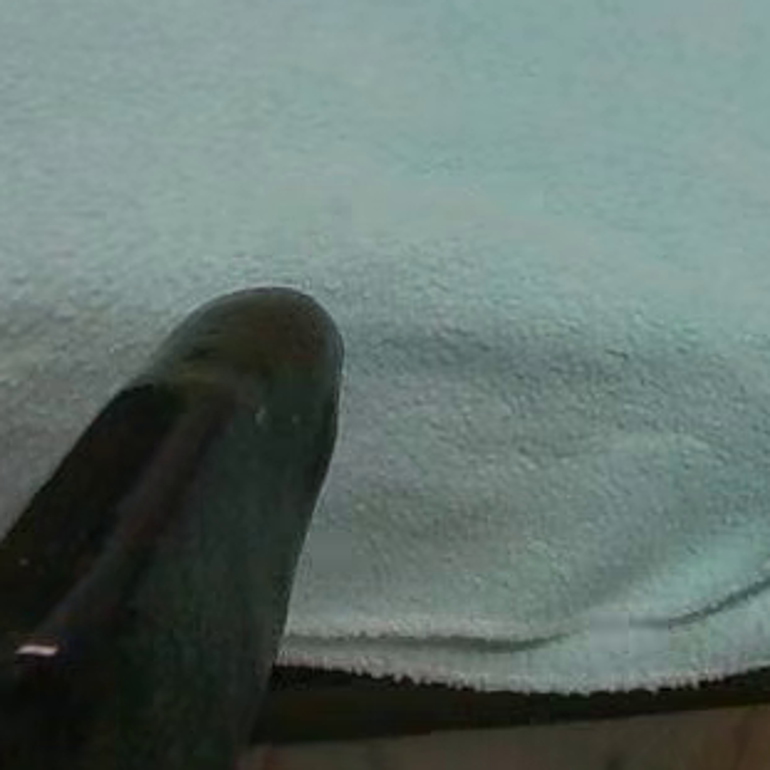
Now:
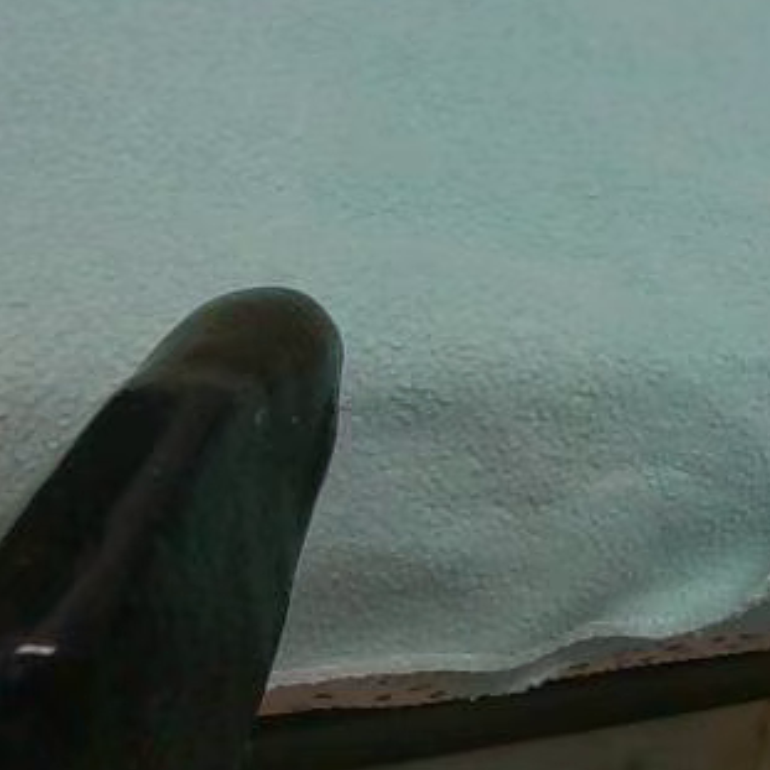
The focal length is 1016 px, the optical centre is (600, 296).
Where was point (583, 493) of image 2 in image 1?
[608, 452]
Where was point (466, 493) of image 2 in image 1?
[498, 440]
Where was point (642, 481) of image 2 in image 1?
[665, 446]
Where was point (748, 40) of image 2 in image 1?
out of view
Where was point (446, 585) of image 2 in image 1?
[471, 528]
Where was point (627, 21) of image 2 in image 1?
[679, 11]
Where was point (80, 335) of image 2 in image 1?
[151, 251]
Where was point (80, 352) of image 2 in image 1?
[150, 267]
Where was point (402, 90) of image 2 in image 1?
[462, 55]
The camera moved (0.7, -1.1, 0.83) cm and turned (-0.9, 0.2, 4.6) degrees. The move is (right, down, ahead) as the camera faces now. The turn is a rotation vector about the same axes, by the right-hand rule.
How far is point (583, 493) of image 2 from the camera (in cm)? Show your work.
Match in image 1: (608, 452)
Lens distortion: small
Corrected for the turn = (608, 452) rotated by (0.9, -0.2, -4.6) degrees = (616, 435)
Parallax in y = 435 - 493 = -58 px
Pixels from centre = 435 - 296 = 139 px
Depth = (focal length × move down - pixels from centre × move ahead) / parallax = (1016 × (-1.1) - 139 × 0.83) / (-58) = (-1117.6 - 115.37) / (-58) = -1232.97 / (-58) = 21.3 cm
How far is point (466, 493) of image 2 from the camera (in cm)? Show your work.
Match in image 1: (498, 440)
Lens distortion: small
Corrected for the turn = (498, 440) rotated by (0.9, -0.2, -4.6) degrees = (506, 432)
Parallax in y = 432 - 493 = -61 px
Pixels from centre = 432 - 296 = 136 px
Depth = (focal length × move down - pixels from centre × move ahead) / parallax = (1016 × (-1.1) - 136 × 0.83) / (-61) = (-1117.6 - 112.88) / (-61) = -1230.48 / (-61) = 20.2 cm
